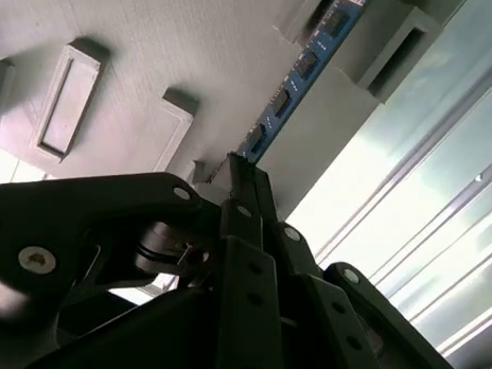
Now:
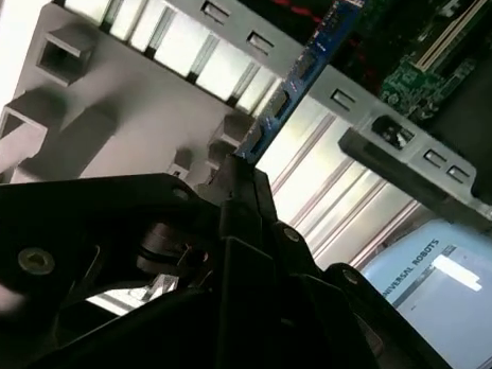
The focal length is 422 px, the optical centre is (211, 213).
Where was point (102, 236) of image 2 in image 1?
on the gripper
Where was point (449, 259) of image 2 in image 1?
out of view
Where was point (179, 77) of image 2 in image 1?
out of view
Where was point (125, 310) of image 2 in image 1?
hidden
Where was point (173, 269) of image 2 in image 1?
on the gripper
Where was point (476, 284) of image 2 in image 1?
out of view
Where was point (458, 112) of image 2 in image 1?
out of view
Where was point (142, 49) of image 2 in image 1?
out of view
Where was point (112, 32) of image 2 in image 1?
out of view
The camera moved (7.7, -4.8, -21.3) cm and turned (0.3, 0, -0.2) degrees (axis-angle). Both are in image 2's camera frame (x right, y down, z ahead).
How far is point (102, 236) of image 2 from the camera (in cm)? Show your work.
Same point in image 1: it moves with the camera, so can't triangulate
Depth by eye ≈ 10.0 cm
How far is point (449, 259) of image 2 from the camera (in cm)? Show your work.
Same point in image 1: out of view, so can't triangulate
Depth by eye ≈ 38.8 cm
